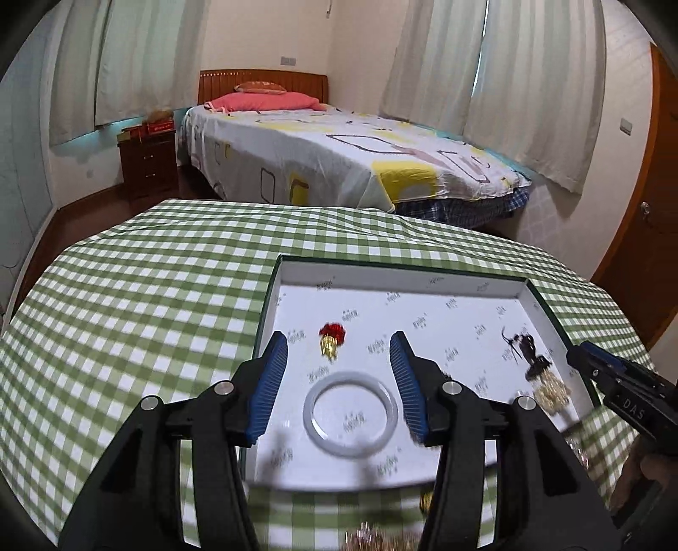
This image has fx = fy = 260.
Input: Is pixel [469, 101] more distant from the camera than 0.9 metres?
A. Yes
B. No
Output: A
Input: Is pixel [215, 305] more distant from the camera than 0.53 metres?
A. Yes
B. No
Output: B
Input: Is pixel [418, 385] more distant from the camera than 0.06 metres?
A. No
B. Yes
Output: B
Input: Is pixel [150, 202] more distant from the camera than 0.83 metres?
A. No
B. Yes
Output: B
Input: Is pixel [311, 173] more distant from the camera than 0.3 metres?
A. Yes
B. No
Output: A
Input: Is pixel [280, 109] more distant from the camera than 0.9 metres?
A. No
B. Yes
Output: B
